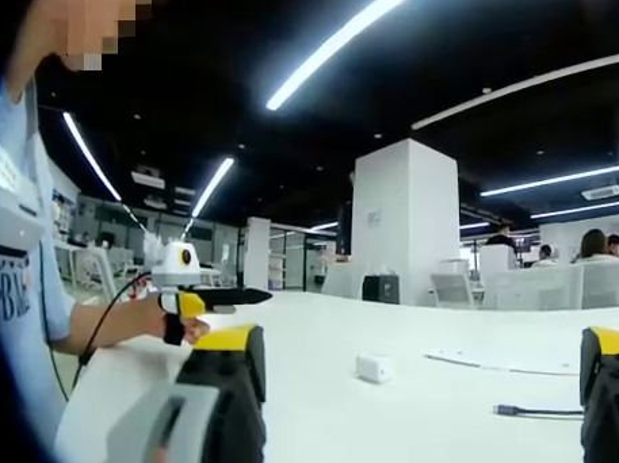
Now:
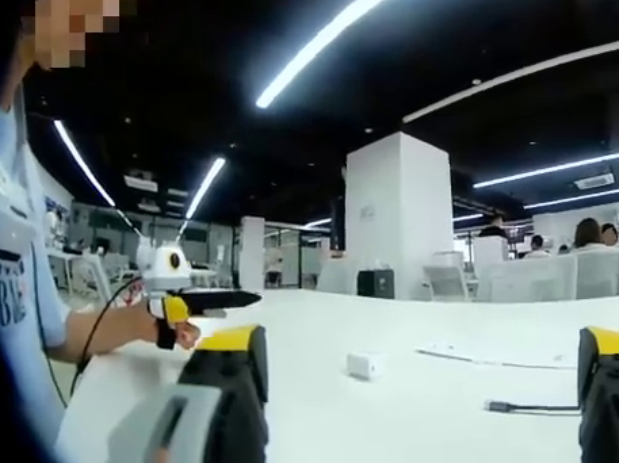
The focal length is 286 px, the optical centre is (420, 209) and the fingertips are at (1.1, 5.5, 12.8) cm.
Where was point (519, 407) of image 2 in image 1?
[526, 411]
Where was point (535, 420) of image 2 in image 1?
[542, 423]
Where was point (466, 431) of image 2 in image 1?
[472, 433]
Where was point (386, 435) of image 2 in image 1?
[396, 436]
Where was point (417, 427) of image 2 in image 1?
[427, 429]
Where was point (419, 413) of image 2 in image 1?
[428, 416]
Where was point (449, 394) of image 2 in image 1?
[457, 398]
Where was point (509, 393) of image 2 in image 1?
[517, 397]
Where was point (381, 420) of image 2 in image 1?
[391, 422]
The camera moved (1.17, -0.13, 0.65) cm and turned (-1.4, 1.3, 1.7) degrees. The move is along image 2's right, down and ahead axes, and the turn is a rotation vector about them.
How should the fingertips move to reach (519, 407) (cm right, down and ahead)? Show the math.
In image 1: (526, 411)
Lens distortion: too large to triangulate
Estimated depth ≈ 23.7 cm
Right of the camera ≈ 10.4 cm
Down from the camera ≈ 21.0 cm
Offset = (right, down, depth) − fingertips = (10.4, 21.0, 23.7) − (1.1, 5.5, 12.8) = (9.3, 15.5, 10.9) cm
Would the fingertips close on that exact spot? no
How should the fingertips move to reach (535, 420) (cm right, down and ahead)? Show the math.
In image 1: (542, 423)
Lens distortion: too large to triangulate
Estimated depth ≈ 20.5 cm
Right of the camera ≈ 11.1 cm
Down from the camera ≈ 20.5 cm
Offset = (right, down, depth) − fingertips = (11.1, 20.5, 20.5) − (1.1, 5.5, 12.8) = (10.0, 15.0, 7.7) cm
Would the fingertips close on that exact spot? no
